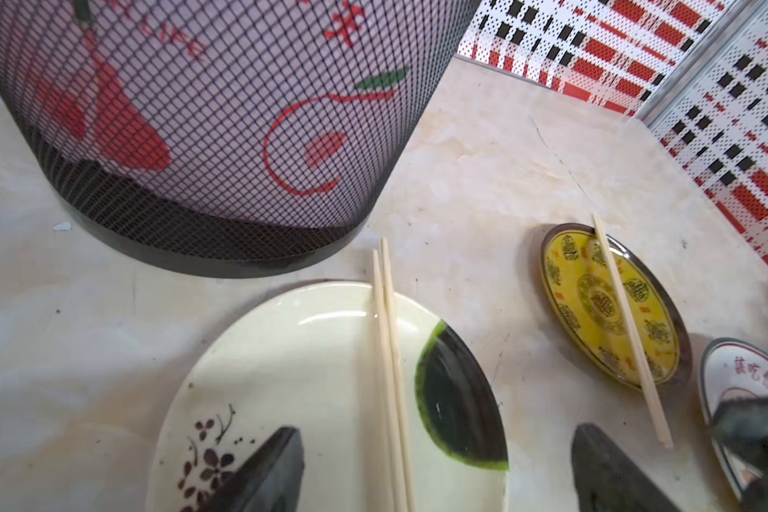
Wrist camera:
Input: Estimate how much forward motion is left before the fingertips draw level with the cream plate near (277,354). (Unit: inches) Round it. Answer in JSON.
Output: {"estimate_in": 3}
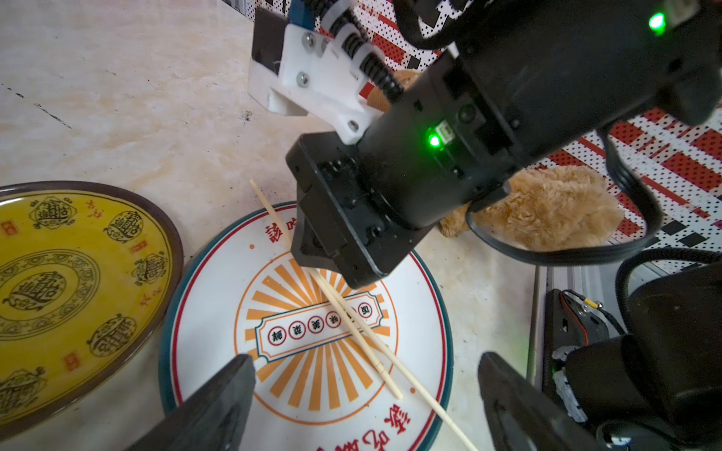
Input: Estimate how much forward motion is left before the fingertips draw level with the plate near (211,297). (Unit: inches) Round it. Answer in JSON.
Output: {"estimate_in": 3}
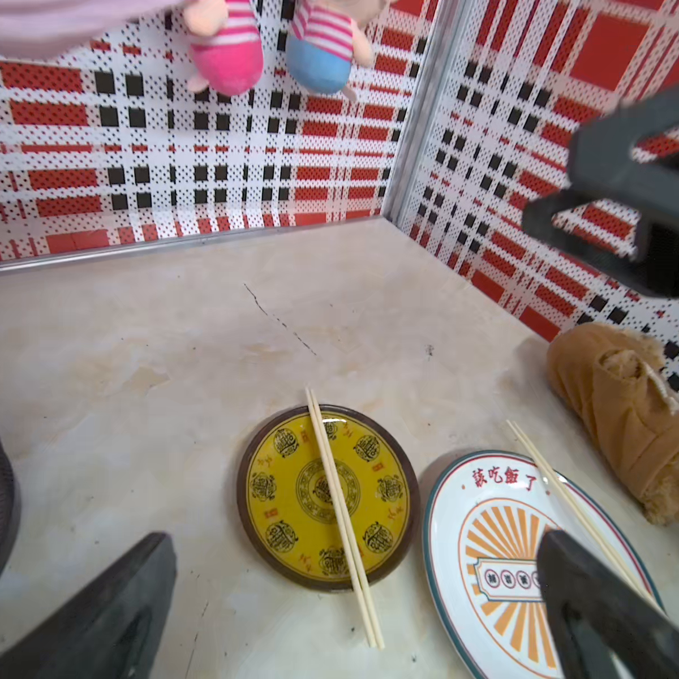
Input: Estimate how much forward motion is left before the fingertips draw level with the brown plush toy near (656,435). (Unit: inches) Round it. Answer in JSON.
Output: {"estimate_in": 9}
